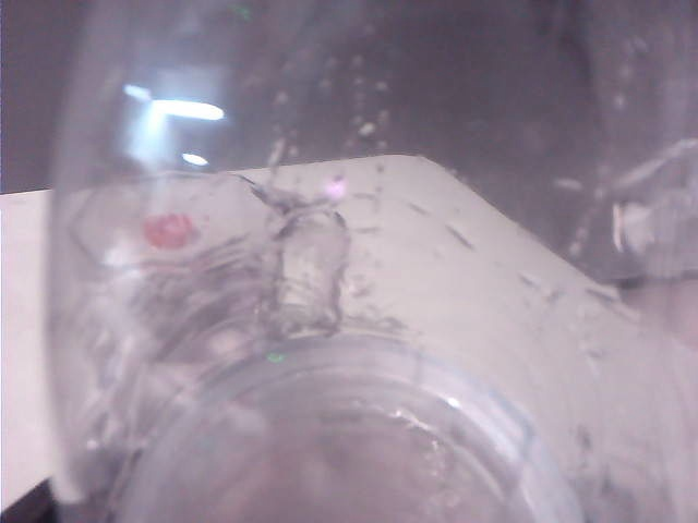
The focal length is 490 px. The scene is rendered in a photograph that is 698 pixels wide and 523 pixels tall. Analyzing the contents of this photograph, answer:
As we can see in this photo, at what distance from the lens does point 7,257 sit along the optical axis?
1.077 feet

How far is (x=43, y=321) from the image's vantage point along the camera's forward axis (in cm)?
28.2

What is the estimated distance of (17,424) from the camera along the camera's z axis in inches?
8.83

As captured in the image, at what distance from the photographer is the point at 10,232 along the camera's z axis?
0.354m

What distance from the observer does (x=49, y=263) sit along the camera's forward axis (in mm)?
328
